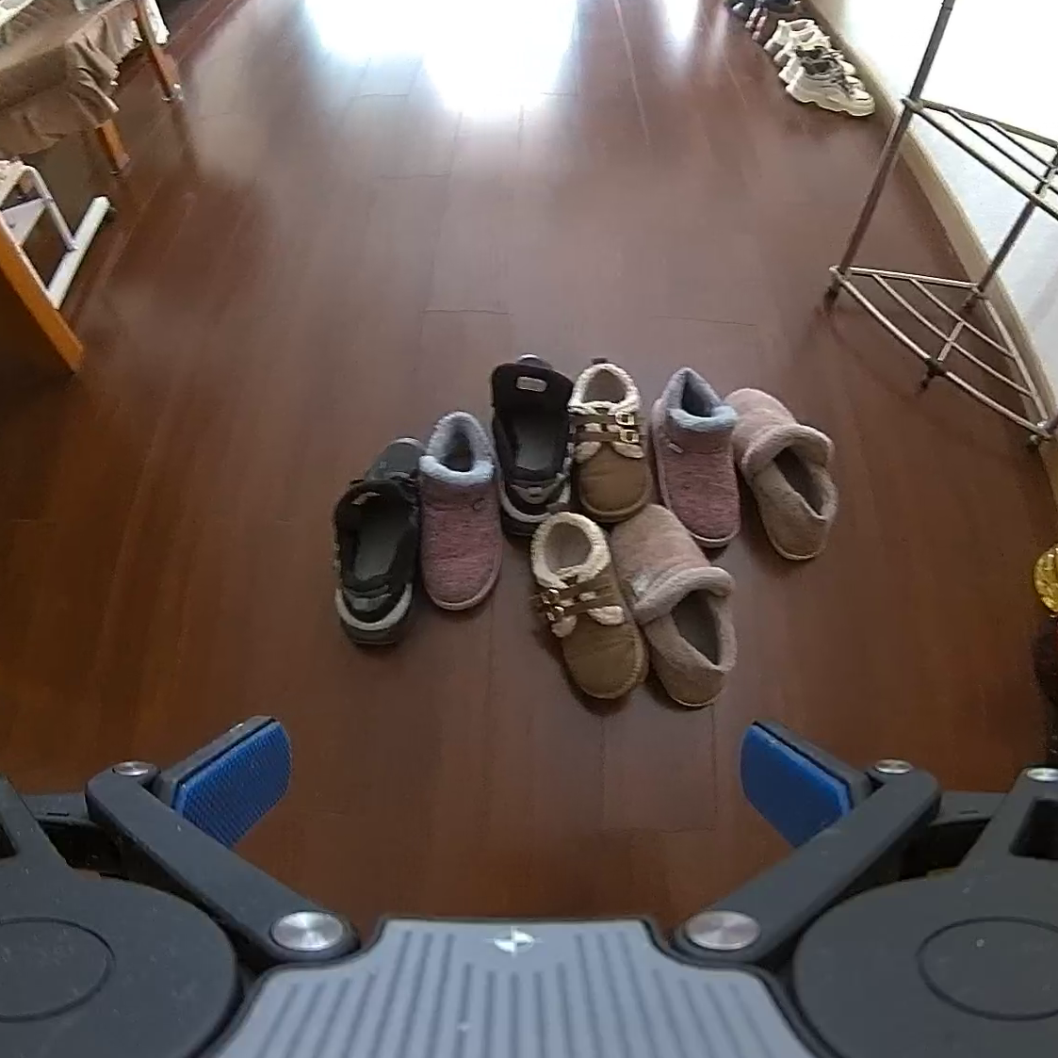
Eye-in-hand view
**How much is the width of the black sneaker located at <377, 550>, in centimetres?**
approx. 11.1 cm

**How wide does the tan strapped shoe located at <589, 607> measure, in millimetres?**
approx. 100 mm

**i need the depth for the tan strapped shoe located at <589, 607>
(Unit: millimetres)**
approx. 830 mm

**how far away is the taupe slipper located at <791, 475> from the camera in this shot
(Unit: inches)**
approx. 36.7 in

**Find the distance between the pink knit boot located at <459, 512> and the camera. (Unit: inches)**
approx. 35.0 in

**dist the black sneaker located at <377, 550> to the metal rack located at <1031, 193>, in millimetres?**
approx. 1054 mm

